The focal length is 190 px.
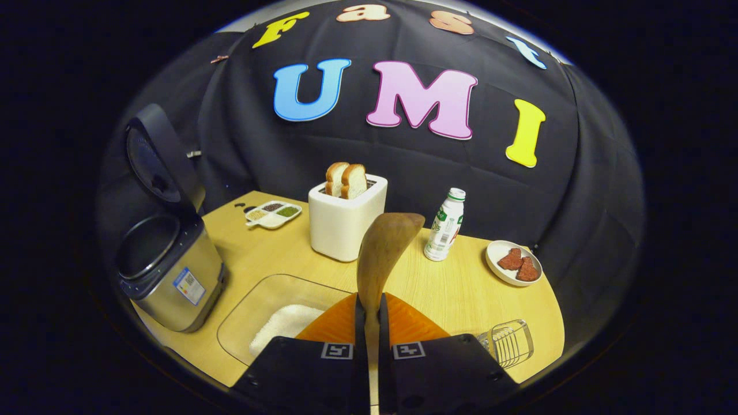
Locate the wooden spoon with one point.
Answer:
(384, 253)

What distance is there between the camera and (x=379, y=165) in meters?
0.636

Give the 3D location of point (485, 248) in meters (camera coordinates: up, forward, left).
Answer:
(-0.132, 0.487, -0.360)

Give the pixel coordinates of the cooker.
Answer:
[168, 276]

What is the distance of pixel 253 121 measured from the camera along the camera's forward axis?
0.547m

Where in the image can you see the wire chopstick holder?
(511, 343)

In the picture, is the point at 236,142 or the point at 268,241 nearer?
the point at 268,241

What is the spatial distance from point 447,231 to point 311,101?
654mm

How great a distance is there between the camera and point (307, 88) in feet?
1.668

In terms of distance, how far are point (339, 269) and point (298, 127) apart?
586 millimetres

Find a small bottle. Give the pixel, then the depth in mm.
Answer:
[444,225], 394 mm

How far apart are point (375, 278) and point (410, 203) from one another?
0.603 meters

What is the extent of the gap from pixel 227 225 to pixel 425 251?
0.613m

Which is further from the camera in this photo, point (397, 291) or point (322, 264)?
point (322, 264)

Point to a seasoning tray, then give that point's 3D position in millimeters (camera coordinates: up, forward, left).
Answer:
[271,213], at (-8, 541, 315)

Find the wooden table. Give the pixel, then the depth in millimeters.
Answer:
(460,293), 330 millimeters

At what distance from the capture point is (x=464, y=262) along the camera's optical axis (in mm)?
429

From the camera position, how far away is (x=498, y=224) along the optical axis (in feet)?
2.091

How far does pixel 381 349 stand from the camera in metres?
0.061

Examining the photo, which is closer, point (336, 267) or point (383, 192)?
point (336, 267)

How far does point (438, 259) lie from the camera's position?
42.9 centimetres

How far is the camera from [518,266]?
0.369 metres

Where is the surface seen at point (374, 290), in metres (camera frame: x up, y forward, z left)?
(-0.053, 0.100, -0.003)
